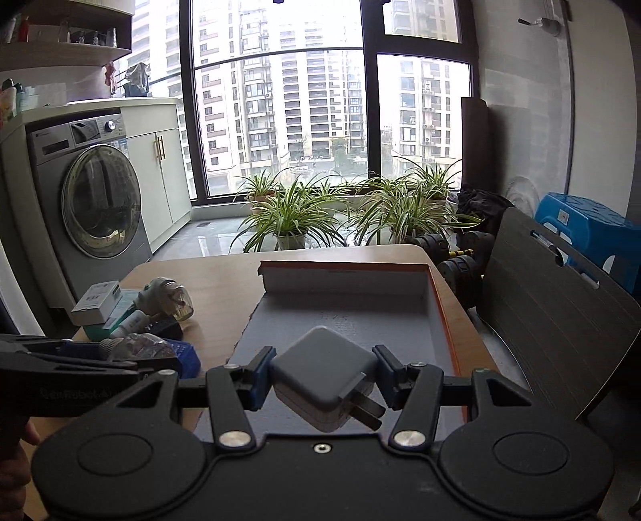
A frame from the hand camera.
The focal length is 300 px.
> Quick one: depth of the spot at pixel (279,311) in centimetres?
38 cm from the camera.
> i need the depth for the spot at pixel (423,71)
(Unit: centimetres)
Depth: 148 cm.
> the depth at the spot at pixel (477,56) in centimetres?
Around 134 cm.
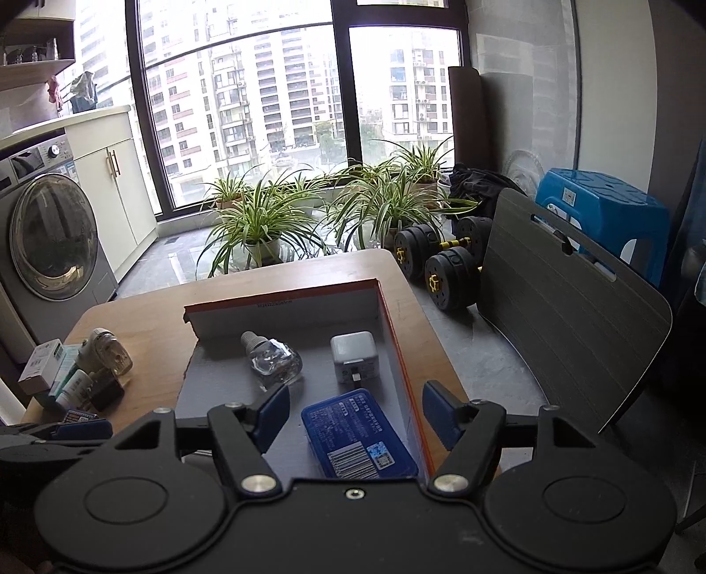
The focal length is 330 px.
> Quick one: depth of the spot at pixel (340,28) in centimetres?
128 cm from the camera.
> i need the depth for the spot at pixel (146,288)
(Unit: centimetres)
Depth: 130 cm.
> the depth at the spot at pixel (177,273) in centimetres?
Around 138 cm.
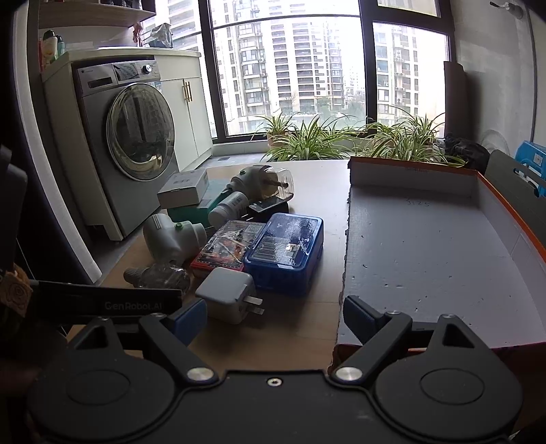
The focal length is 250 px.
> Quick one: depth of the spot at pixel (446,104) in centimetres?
125 cm from the camera.
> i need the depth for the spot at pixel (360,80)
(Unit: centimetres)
Depth: 154 cm.
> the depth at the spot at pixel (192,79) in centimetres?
Around 149 cm.
